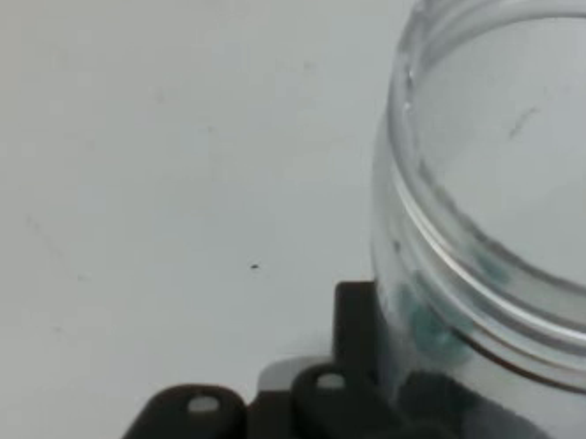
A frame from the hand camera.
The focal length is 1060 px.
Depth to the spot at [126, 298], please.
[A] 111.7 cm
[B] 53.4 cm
[B] 53.4 cm

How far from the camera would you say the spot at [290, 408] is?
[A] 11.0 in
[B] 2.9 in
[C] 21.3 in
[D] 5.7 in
[D] 5.7 in

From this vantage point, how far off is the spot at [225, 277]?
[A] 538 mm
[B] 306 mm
[A] 538 mm

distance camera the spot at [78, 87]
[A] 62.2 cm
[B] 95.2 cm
[A] 62.2 cm

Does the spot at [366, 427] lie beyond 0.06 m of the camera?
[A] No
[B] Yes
[B] Yes

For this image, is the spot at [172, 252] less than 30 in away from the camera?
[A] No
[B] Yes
[B] Yes

